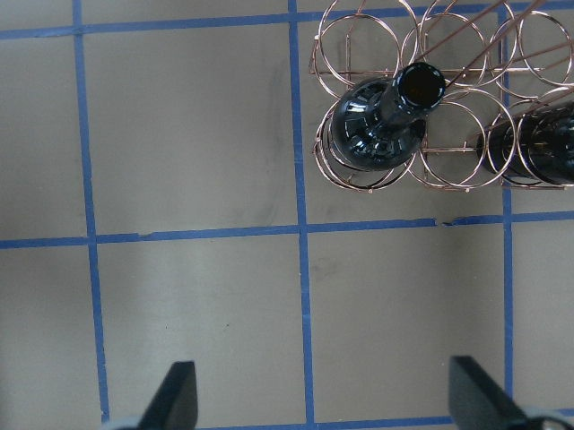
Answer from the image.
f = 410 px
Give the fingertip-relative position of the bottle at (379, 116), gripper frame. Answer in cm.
4.7cm right; 11.2cm up; 12.1cm forward.
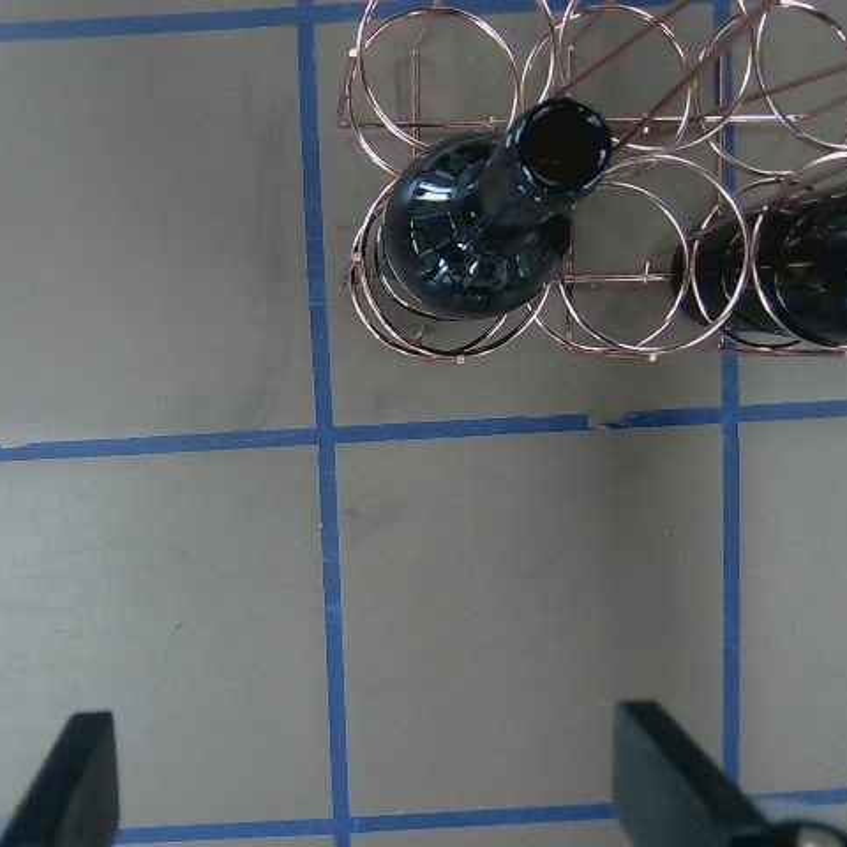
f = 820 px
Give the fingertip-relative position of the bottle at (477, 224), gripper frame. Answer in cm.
4.8cm right; 11.5cm up; 12.8cm forward.
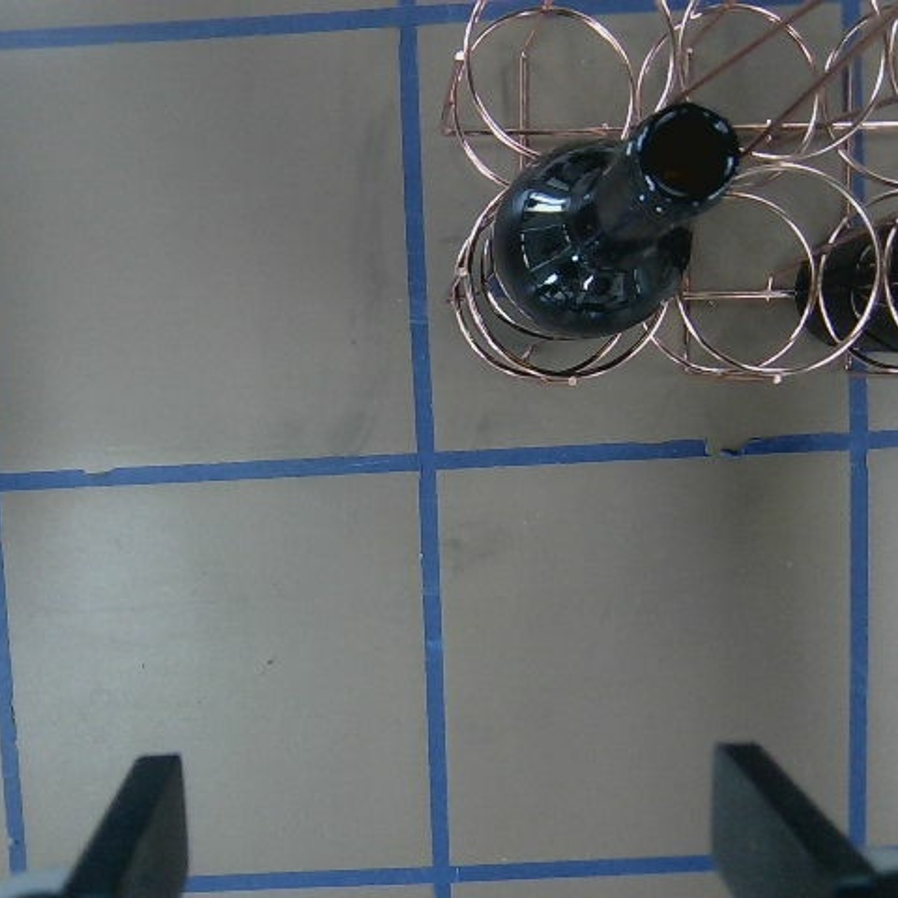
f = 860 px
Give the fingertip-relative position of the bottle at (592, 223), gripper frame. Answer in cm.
5.5cm right; 11.9cm up; 12.3cm forward.
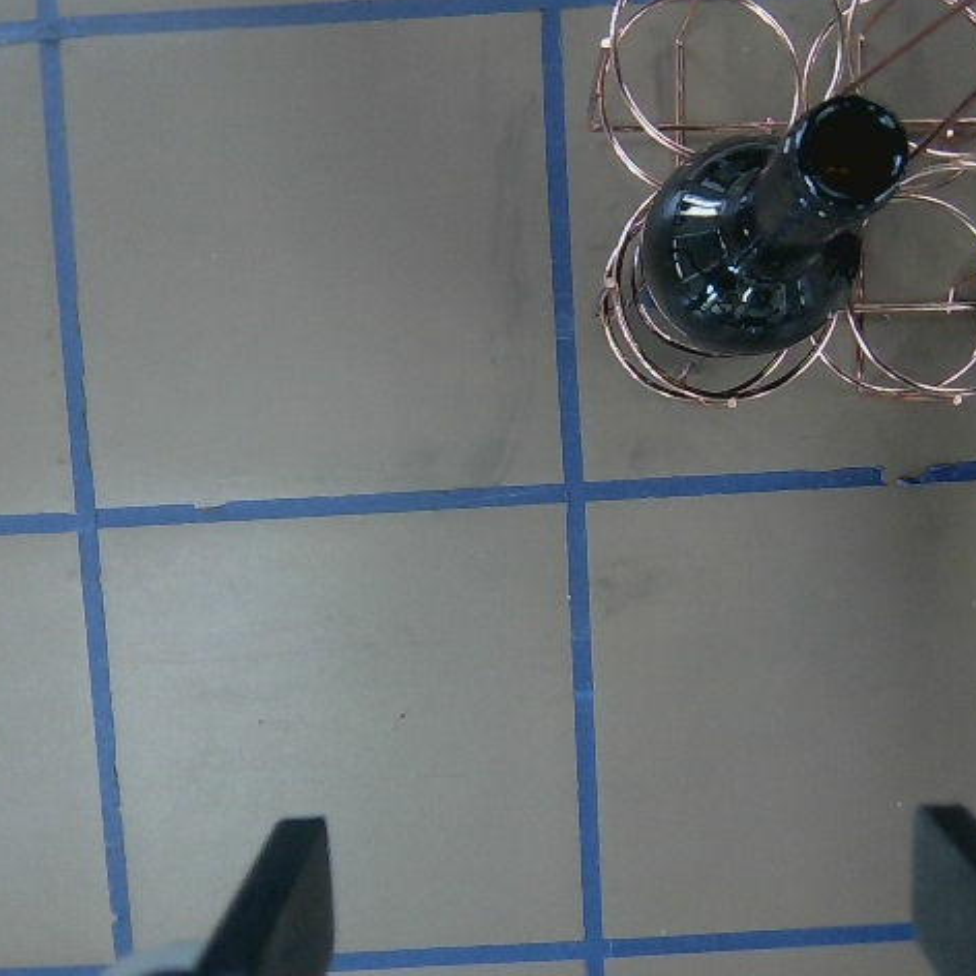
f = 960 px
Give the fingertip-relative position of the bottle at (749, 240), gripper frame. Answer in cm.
4.7cm right; 11.6cm up; 12.7cm forward.
